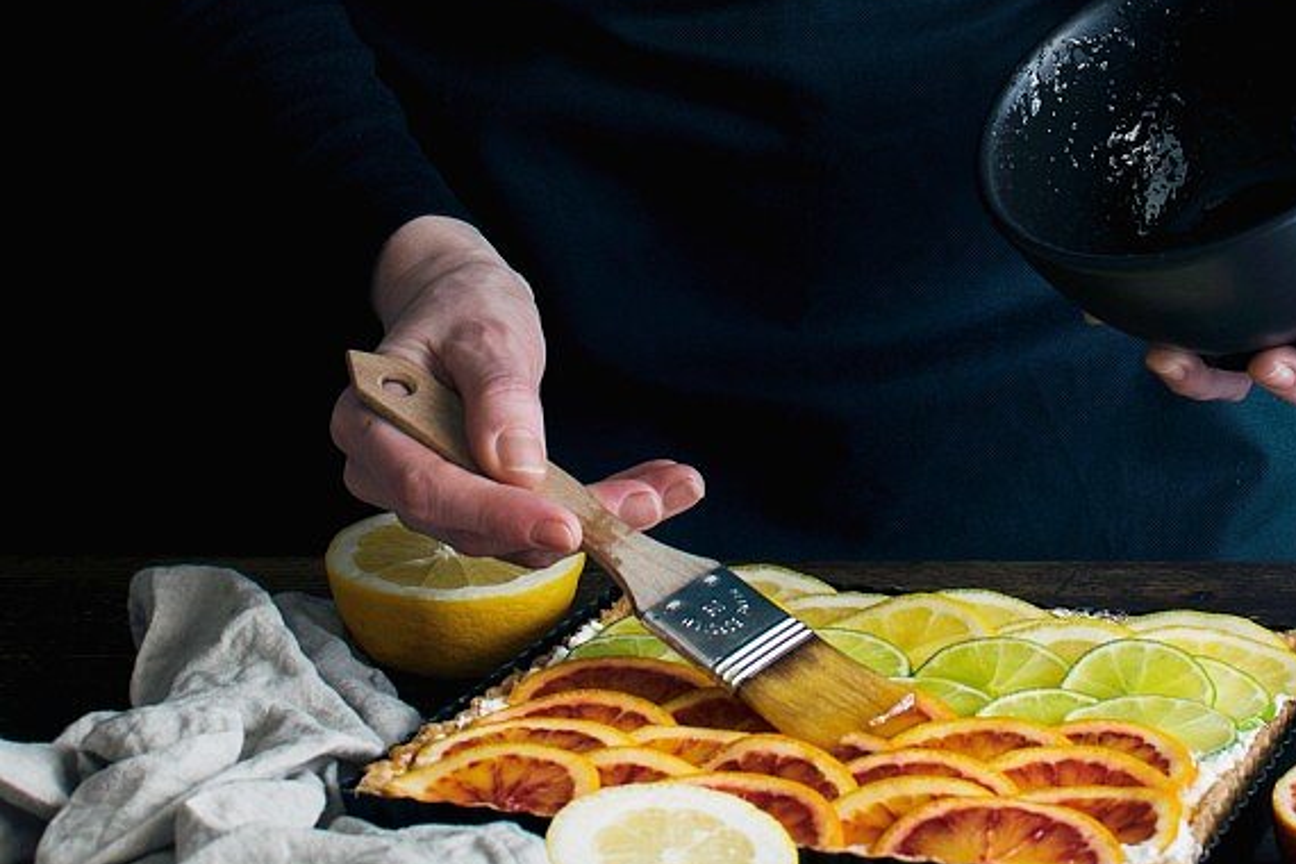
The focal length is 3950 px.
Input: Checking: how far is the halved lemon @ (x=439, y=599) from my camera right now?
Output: 4.1 feet
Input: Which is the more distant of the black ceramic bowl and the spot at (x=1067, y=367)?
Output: the spot at (x=1067, y=367)
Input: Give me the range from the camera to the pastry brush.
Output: 3.9 feet
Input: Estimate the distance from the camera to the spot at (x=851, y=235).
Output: 4.6 feet
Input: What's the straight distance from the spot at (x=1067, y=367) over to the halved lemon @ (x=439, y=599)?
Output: 1.0 feet
